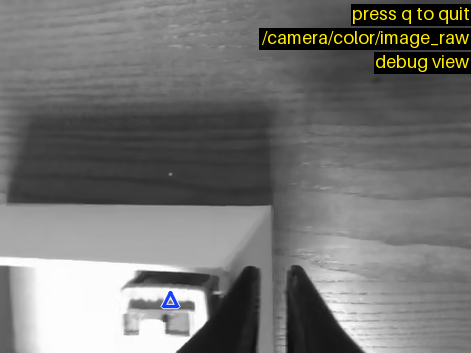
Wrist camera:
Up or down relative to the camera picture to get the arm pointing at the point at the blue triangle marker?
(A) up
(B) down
B

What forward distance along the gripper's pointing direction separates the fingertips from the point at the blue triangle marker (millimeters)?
16 millimetres

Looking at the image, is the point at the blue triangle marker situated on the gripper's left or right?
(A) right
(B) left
B

